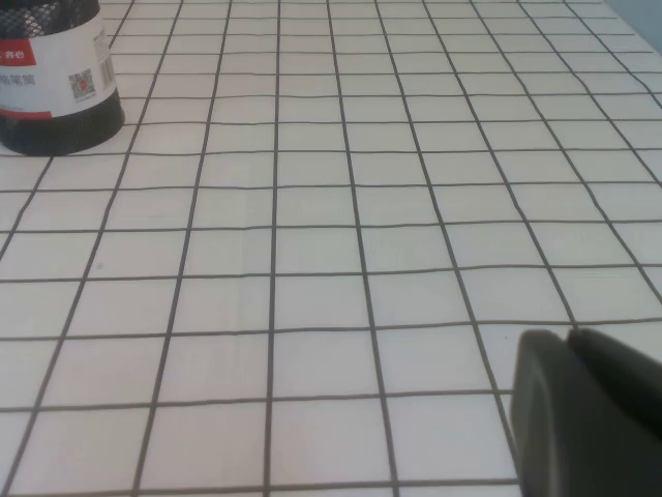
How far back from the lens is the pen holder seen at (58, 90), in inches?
15.1
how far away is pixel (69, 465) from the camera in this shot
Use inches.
9.5
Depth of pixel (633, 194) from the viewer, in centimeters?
37.9
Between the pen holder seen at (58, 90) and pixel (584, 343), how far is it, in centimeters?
36.2
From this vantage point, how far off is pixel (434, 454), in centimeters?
24.5
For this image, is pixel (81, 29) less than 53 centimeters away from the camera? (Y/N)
Y
